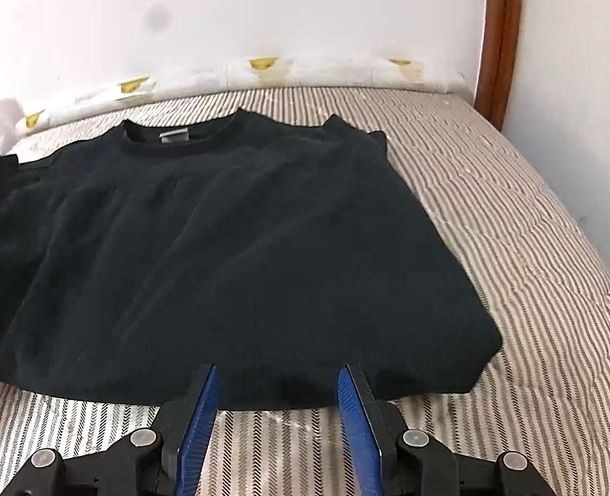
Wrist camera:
Q1. Okay, the black t-shirt @ column 183, row 251 versus pixel column 335, row 183: which one's closer to the camera?
A1. The black t-shirt @ column 183, row 251

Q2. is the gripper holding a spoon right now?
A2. no, it's not

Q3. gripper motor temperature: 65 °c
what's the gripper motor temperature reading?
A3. 65 °c

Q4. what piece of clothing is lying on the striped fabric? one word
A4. shirt

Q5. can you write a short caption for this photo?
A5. a black shirt lies spread out in front of an open robot gripper.

Q6. Please report the distance between the lens and the mattress @ column 524, row 296. Roughly is fine.
A6. 24 centimeters

Q7. Please tell me the depth of pixel column 142, row 477 as seen from the camera. Roughly is fine.
A7. 6 centimeters

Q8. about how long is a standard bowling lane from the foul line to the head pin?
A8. it's about 60 feet, or roughly 18 meters.

